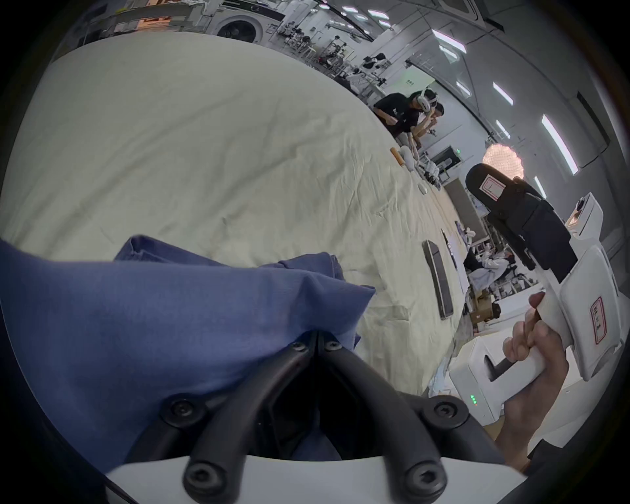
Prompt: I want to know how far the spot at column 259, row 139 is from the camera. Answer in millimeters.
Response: Maybe 168 millimeters.

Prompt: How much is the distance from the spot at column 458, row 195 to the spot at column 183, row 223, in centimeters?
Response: 358.5 centimeters or so.

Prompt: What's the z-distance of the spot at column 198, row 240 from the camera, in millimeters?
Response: Looks like 103 millimeters.

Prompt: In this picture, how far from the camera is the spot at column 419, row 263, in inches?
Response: It's about 11.3 inches away.

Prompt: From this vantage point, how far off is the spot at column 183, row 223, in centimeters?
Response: Maybe 10.1 centimeters.

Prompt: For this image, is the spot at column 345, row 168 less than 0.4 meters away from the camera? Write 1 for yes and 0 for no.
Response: 1

